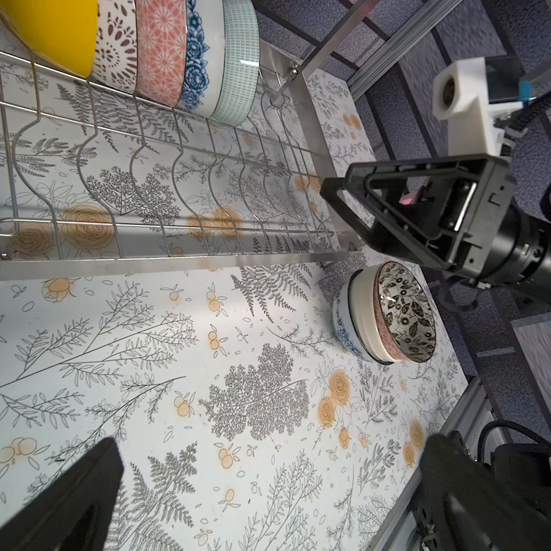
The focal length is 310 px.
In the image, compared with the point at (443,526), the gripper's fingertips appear higher.
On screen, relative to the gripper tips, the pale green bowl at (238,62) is higher.
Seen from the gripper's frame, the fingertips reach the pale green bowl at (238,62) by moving 2.6 cm left, 12.2 cm up and 26.8 cm forward.
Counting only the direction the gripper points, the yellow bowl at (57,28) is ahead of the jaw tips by 19.1 cm.
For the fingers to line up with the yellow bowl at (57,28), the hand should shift 14.1 cm left.
